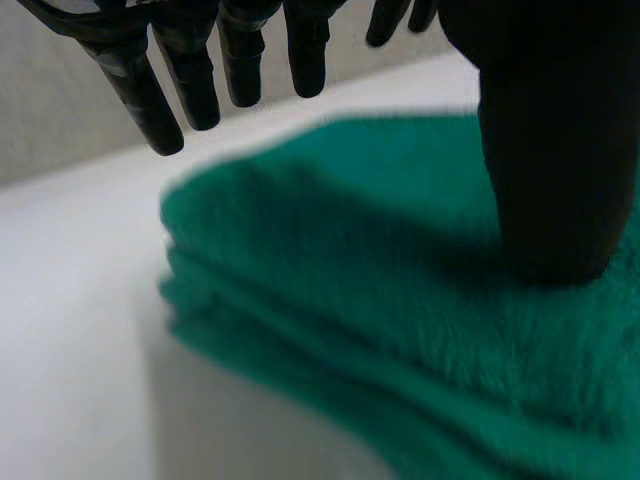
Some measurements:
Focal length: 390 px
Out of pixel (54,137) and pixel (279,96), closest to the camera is pixel (54,137).
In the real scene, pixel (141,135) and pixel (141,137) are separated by 0.3 cm, point to point.
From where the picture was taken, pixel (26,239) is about 40.6 cm away.
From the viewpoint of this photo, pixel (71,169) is 54.3 cm away.
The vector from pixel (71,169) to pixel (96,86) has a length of 12.0 cm.
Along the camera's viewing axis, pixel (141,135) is 58.7 cm out.
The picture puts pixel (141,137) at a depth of 58.7 cm.
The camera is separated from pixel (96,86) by 53.8 cm.
